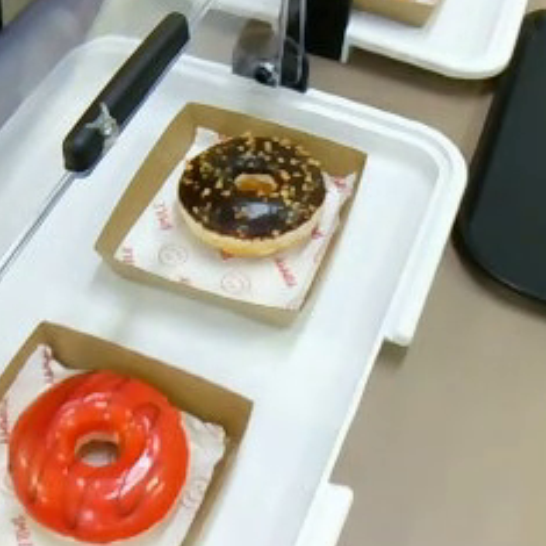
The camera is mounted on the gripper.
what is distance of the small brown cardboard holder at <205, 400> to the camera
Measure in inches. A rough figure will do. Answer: 18 inches.
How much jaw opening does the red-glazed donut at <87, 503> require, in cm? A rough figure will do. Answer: 9 centimeters.
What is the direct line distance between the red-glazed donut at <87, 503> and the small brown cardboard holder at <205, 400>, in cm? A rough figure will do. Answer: 9 centimeters.
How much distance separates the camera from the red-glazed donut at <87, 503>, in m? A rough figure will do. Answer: 0.39 meters.
